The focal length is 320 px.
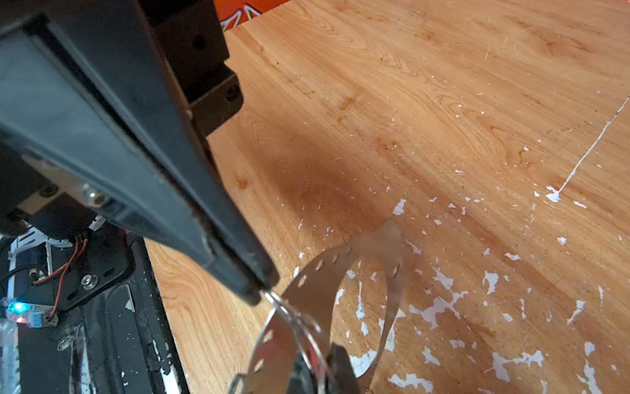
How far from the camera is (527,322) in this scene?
241 mm

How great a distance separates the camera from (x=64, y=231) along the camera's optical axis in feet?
1.12

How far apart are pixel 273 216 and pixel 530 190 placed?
25.3 centimetres

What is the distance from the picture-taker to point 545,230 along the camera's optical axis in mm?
278

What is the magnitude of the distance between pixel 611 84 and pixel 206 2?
18.13 inches

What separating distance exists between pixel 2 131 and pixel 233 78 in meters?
0.08

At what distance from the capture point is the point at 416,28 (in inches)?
19.66

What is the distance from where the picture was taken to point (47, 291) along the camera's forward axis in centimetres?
32.5

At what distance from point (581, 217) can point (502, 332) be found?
0.426 ft

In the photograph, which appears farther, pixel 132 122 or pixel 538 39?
pixel 538 39

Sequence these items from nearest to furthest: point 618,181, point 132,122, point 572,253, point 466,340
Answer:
1. point 132,122
2. point 466,340
3. point 572,253
4. point 618,181

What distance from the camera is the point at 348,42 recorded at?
50.7 cm

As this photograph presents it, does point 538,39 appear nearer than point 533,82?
No

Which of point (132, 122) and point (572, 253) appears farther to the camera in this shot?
point (572, 253)

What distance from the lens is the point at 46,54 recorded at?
0.248ft

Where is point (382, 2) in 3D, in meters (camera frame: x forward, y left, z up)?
(0.567, -0.122, 0.329)

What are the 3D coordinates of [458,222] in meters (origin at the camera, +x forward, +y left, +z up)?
(0.296, -0.133, -0.022)

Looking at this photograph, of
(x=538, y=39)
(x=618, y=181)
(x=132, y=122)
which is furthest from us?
(x=538, y=39)

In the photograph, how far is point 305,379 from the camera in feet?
0.27

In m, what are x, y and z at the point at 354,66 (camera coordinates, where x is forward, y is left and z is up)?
(0.468, -0.058, 0.181)

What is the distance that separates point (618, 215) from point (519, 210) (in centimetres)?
7.8

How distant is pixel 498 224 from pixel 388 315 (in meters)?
0.13

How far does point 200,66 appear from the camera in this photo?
5.23 inches
